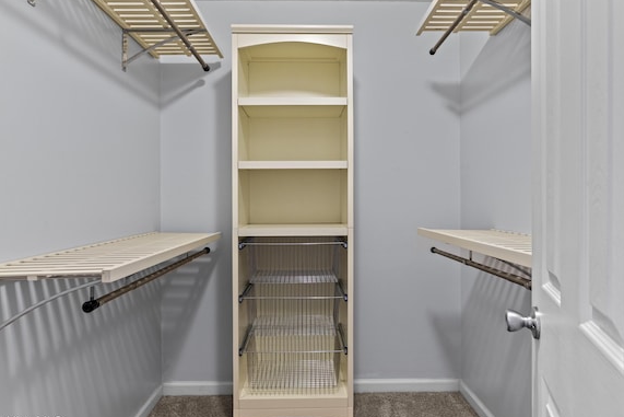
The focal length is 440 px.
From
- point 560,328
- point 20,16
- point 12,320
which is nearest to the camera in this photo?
point 560,328

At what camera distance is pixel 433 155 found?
251 cm

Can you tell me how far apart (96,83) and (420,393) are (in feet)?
7.36

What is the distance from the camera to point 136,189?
82.5 inches

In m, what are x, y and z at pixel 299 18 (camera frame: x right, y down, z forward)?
(-0.07, -1.07, 2.46)

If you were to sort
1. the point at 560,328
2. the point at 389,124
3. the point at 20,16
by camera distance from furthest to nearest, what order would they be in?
the point at 389,124 > the point at 20,16 > the point at 560,328

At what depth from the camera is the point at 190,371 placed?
2.47m

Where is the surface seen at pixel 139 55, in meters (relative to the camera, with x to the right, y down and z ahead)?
(-0.78, -0.69, 1.97)

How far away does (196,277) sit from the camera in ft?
8.11

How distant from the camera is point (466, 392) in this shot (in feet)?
7.79

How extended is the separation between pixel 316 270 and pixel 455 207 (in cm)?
88

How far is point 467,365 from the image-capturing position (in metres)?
2.39

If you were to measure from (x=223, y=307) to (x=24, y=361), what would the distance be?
4.15ft

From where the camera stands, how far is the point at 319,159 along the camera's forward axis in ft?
7.96

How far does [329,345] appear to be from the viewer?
7.87ft

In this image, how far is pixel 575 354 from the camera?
2.02ft

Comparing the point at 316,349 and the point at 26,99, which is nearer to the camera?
the point at 26,99

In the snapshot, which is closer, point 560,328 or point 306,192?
point 560,328

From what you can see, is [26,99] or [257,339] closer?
[26,99]

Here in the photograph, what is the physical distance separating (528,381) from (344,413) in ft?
2.72

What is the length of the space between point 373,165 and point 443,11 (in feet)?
2.92

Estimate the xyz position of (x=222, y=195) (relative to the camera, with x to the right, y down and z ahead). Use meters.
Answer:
(-0.51, -0.07, 2.48)

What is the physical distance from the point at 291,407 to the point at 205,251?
2.81 feet
